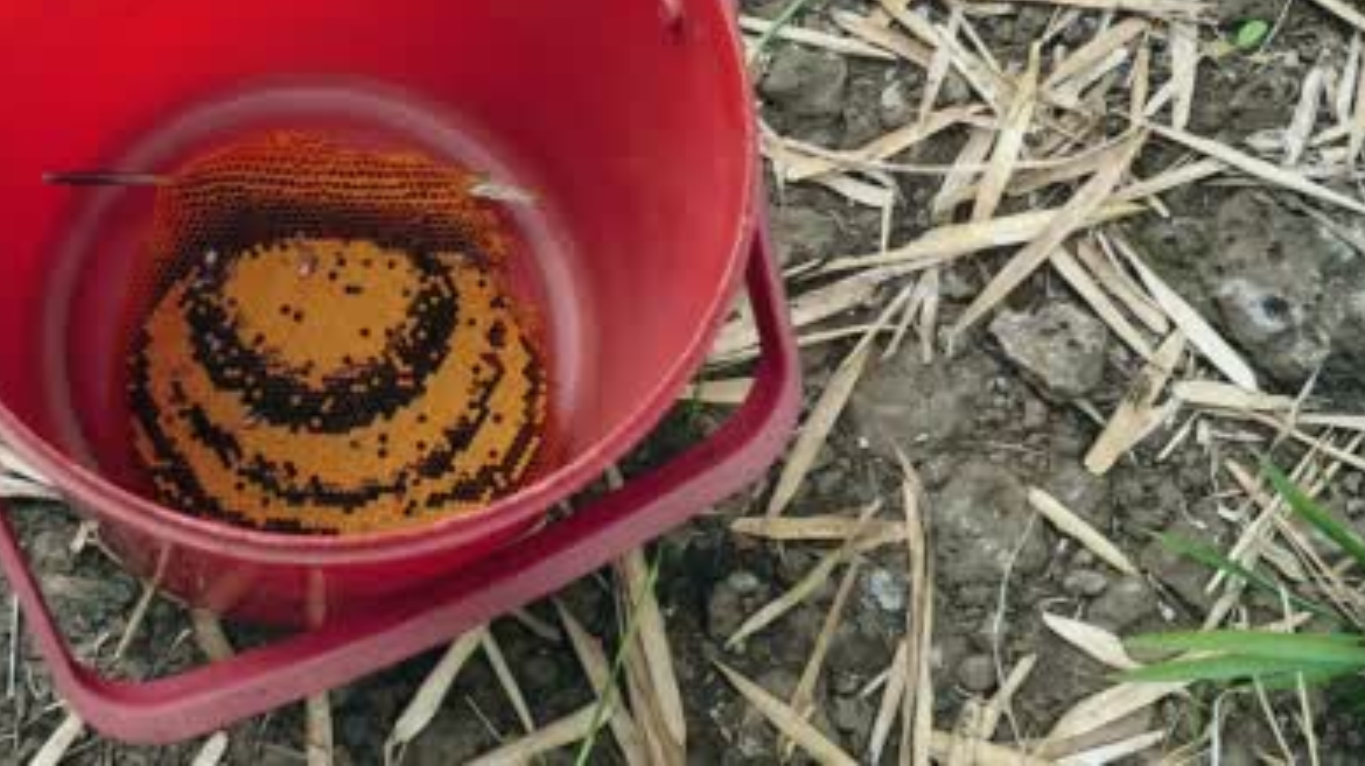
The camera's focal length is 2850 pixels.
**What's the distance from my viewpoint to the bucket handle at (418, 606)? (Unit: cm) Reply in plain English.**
The camera sees the bucket handle at (418, 606) at a depth of 87.7 cm.

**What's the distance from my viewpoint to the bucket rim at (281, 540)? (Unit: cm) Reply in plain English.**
The camera sees the bucket rim at (281, 540) at a depth of 81.3 cm.

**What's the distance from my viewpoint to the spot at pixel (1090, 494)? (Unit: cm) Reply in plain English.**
The camera sees the spot at pixel (1090, 494) at a depth of 105.2 cm.

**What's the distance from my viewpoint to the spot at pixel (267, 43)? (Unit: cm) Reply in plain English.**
The camera sees the spot at pixel (267, 43) at a depth of 110.8 cm.

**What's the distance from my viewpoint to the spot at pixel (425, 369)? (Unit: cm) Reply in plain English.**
The camera sees the spot at pixel (425, 369) at a depth of 107.5 cm.

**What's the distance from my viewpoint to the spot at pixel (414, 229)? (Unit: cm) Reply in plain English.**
The camera sees the spot at pixel (414, 229) at a depth of 110.9 cm.

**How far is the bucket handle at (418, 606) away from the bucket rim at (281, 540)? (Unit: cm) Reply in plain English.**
The real-world distance between the bucket handle at (418, 606) and the bucket rim at (281, 540) is approximately 8.2 cm.

